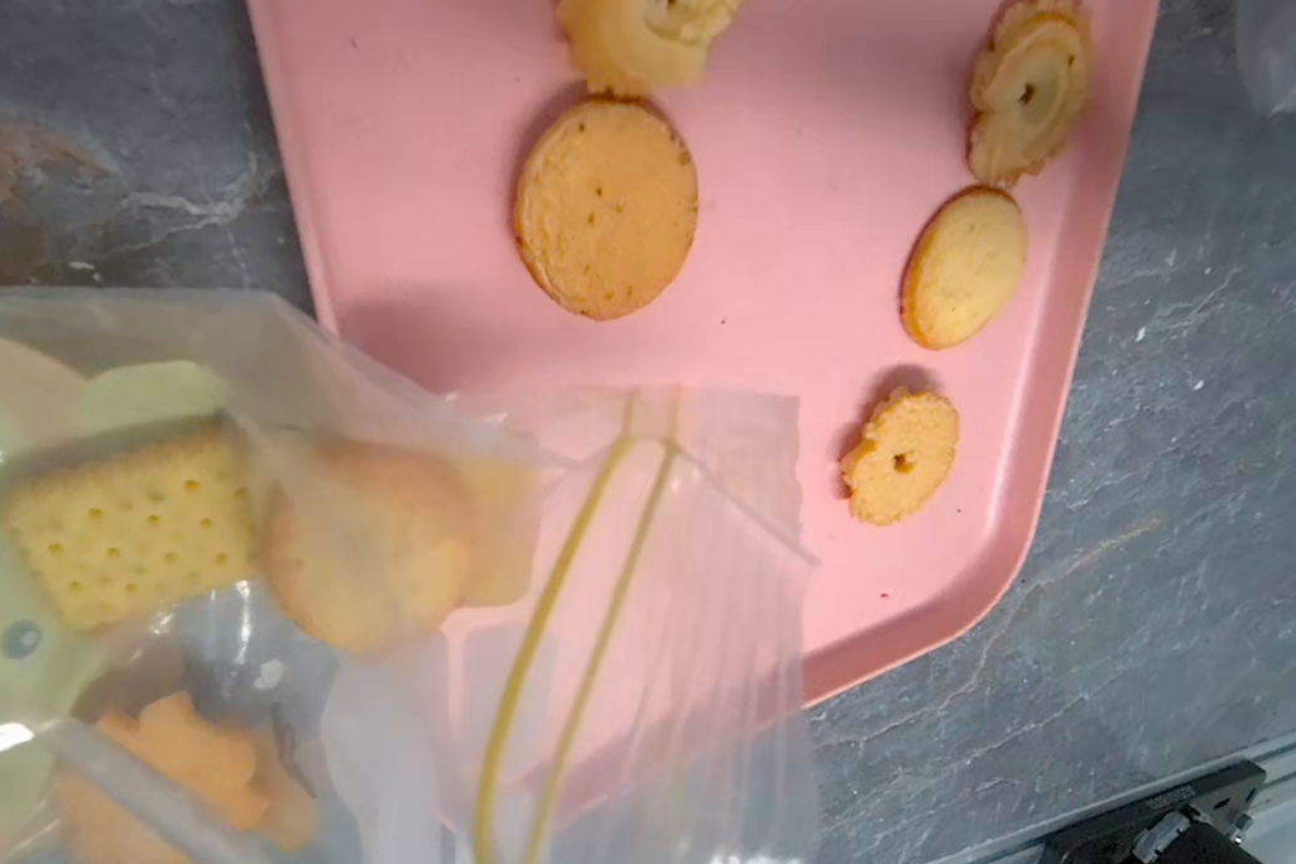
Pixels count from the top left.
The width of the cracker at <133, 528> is 4.1 cm.
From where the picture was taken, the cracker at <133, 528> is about 15.8 cm away.
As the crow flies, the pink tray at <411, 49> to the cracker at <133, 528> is 9.7 cm.
